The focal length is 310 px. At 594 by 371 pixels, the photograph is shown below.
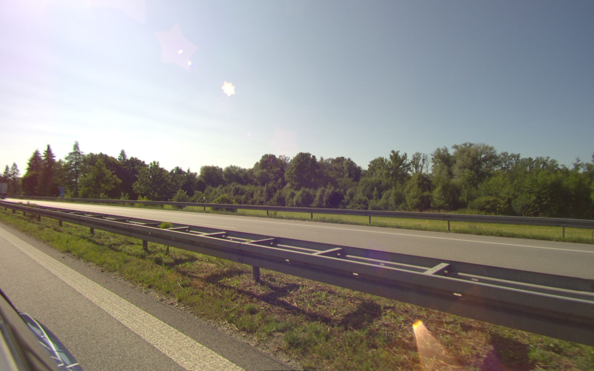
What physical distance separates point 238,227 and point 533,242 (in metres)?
11.3

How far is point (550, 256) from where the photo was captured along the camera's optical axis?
7732 millimetres

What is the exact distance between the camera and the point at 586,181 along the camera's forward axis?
32161mm

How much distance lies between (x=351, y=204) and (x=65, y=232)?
1779 inches

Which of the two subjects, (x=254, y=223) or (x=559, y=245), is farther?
(x=254, y=223)

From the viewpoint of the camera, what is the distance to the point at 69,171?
2509 inches

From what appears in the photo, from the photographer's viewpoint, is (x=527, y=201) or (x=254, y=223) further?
(x=527, y=201)

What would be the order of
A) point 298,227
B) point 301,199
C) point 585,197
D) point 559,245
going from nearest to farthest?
point 559,245 < point 298,227 < point 585,197 < point 301,199

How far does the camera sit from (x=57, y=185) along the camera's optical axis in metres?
75.4

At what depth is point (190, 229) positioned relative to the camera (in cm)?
1277

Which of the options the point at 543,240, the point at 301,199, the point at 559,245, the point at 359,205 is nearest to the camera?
the point at 559,245

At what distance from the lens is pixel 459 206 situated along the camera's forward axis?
4100cm

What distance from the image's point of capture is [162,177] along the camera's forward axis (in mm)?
44006

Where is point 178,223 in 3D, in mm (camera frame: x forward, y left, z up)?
(15597, 5780, -1922)

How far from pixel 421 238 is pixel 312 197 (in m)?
51.1

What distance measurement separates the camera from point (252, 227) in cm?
1397

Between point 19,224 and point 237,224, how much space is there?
9604 mm

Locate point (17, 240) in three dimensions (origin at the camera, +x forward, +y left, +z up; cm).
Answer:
(978, 870, -172)

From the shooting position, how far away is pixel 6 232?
1118 cm

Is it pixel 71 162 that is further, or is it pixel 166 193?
pixel 71 162

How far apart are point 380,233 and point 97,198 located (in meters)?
55.8

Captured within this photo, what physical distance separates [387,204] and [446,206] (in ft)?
27.9

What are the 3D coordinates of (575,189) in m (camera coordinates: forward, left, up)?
(33.16, -30.42, -0.51)
